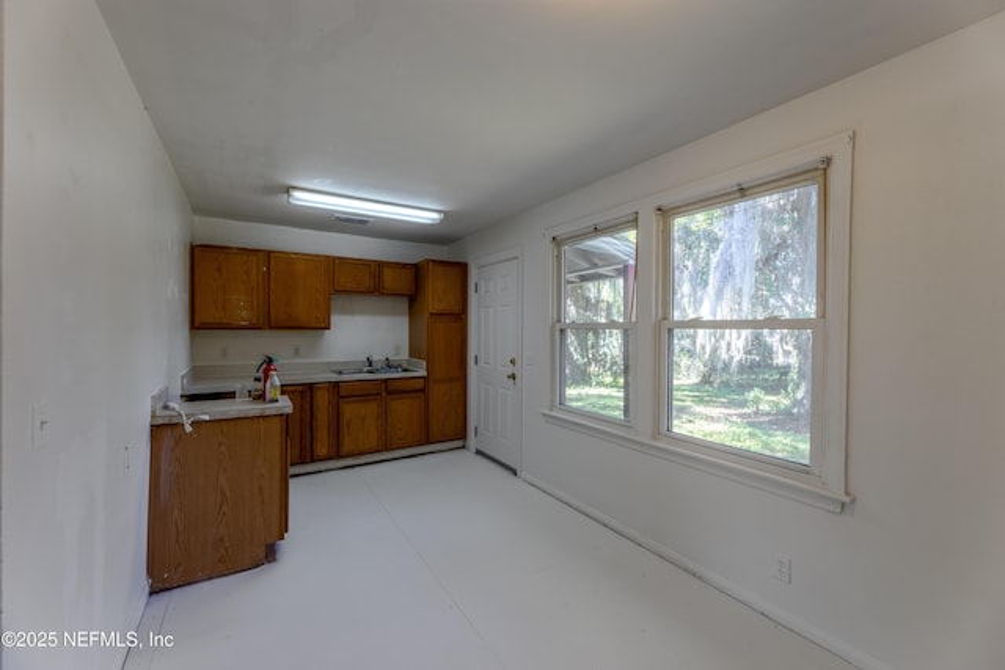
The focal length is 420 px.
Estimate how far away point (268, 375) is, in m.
2.691
